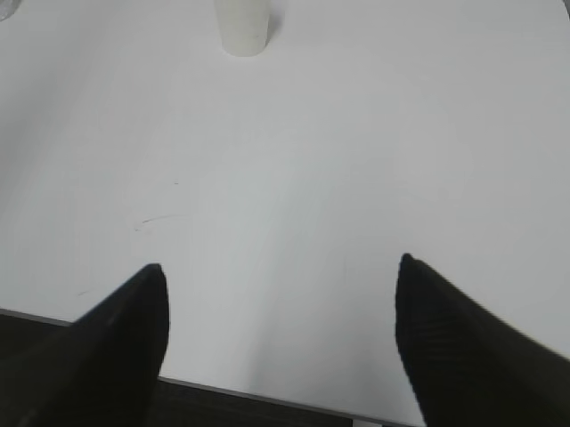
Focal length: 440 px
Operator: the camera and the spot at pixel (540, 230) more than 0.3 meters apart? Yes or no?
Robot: yes
